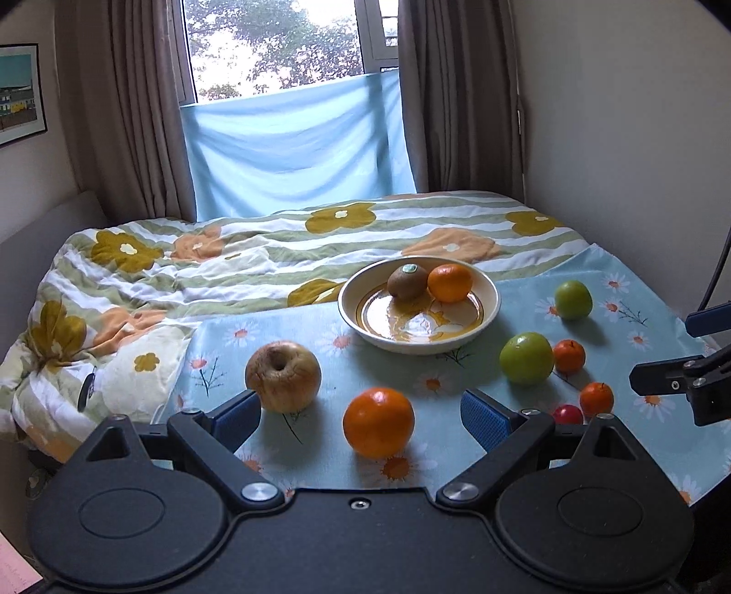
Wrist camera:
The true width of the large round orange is 0.06 metres.
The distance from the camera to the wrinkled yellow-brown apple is 0.29 metres.
